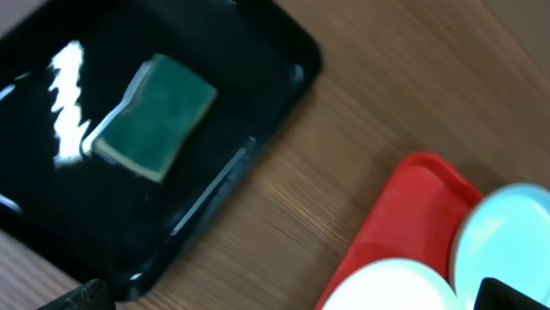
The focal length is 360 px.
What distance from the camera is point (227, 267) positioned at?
31.7cm

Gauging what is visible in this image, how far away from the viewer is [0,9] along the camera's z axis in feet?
0.969

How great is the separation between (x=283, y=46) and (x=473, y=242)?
30.0cm

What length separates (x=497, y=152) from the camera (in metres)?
0.434

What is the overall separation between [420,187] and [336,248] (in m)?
0.119

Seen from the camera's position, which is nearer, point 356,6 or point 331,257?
point 331,257

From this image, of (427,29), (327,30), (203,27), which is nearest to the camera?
(203,27)

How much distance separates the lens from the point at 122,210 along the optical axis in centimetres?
29.7

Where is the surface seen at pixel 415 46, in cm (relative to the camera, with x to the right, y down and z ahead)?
(16.3, -12.6, 41.7)

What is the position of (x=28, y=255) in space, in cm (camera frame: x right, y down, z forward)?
(-18.3, 7.5, 27.4)

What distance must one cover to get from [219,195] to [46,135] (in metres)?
0.141

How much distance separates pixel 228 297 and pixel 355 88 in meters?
0.243

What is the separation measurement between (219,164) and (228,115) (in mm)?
46

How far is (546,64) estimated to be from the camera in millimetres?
474

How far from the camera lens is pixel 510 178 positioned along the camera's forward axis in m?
0.435

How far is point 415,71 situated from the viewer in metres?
0.412

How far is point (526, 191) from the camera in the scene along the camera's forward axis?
0.387m

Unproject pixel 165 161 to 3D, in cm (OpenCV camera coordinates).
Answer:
(-8.7, 0.5, 29.4)

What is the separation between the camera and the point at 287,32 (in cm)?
33.8

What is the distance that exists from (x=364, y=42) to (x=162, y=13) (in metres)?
0.207

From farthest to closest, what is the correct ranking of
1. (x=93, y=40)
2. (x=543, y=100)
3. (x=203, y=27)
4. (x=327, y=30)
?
(x=543, y=100) → (x=327, y=30) → (x=203, y=27) → (x=93, y=40)

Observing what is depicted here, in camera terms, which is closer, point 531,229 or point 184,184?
point 184,184
